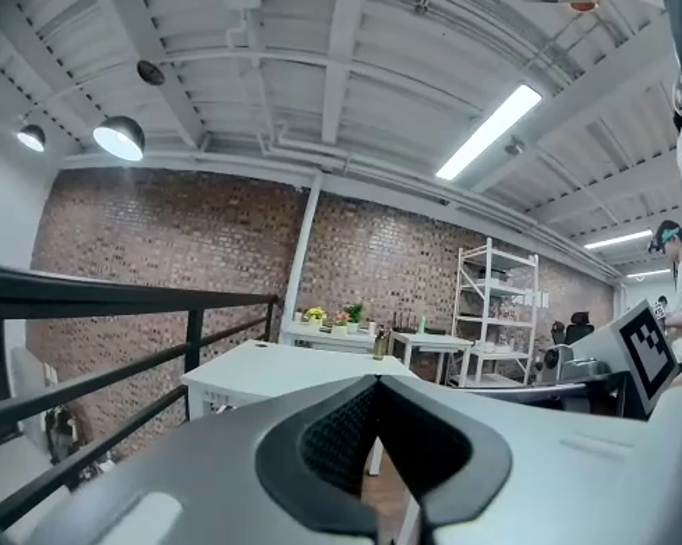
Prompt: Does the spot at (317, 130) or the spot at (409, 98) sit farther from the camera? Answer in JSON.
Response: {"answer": "spot at (317, 130)"}

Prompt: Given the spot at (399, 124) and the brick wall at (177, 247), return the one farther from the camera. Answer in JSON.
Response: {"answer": "brick wall at (177, 247)"}

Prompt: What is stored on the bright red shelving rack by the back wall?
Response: The shelving rack by the back wall is white, not red, and it holds a few items that are hard to make out.

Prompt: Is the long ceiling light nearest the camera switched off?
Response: No, it's lit.

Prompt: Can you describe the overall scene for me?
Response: This is a wide-angle view of an indoor workspace with white tables, a brick wall and a pale ceiling with exposed beams and pipes. Potted plants and a shelving rack stand toward the back, and a black railing runs along the left. A dark two-fingered gripper is in the foreground, and part of a person shows at the right edge.

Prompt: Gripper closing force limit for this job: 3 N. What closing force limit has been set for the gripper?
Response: The gripper's closing force limit is set to 3 N.

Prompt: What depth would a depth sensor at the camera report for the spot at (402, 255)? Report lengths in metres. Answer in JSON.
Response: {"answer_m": 2.63}

